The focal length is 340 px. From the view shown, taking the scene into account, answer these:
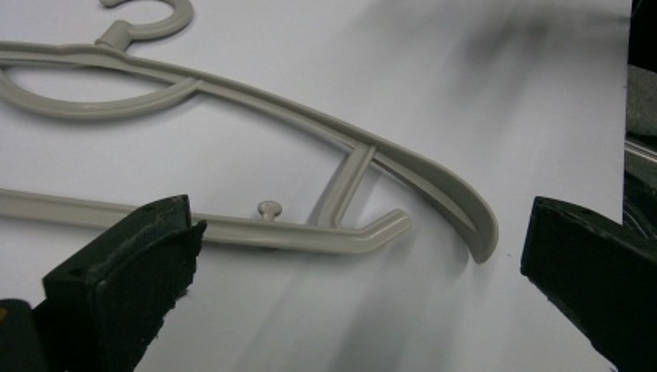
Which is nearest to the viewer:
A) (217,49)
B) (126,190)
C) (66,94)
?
(126,190)

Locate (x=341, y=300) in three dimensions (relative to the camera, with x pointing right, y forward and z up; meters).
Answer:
(0.005, 0.145, -0.049)

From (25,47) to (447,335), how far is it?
286 millimetres

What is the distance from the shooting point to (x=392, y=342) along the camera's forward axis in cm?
13.8

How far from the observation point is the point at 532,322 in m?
0.15

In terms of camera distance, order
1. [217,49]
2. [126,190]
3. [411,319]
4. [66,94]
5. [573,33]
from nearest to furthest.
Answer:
[411,319] < [126,190] < [66,94] < [217,49] < [573,33]

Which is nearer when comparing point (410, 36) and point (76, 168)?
point (76, 168)

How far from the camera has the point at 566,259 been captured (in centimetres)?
7.0

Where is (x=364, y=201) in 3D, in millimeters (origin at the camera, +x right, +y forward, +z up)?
(18, 172, -8)

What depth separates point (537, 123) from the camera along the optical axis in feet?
0.70

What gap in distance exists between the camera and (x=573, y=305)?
0.228ft

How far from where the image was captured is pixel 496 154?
19.7 centimetres

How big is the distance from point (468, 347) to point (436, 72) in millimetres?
171

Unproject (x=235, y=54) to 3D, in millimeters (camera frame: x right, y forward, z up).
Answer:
(-61, 224, 87)

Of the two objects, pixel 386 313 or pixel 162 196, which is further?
pixel 162 196

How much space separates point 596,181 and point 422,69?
12.3 cm

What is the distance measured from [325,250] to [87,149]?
0.13 m

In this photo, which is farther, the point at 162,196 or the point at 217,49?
the point at 217,49

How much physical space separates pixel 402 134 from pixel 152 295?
159 mm

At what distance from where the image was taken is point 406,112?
208 mm

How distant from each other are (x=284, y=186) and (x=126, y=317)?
0.11 metres

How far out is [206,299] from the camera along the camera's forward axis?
0.14 m

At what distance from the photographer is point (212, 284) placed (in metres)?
0.14
